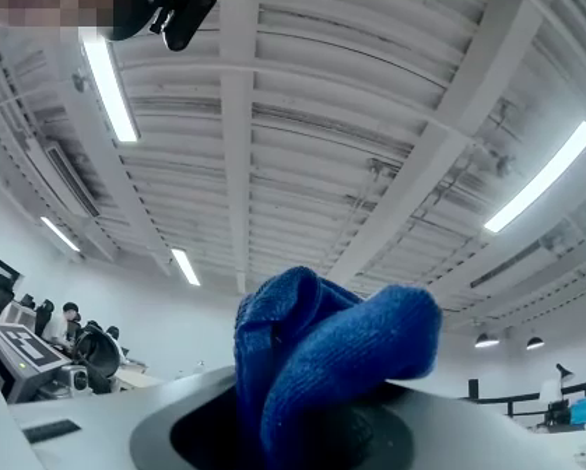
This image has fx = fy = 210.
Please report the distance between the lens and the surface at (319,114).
Approximately 1.57 metres.
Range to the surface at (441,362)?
Maybe 3.27 metres.
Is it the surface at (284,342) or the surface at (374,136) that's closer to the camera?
The closer one is the surface at (284,342).
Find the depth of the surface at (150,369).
Looks like 2.67 metres.
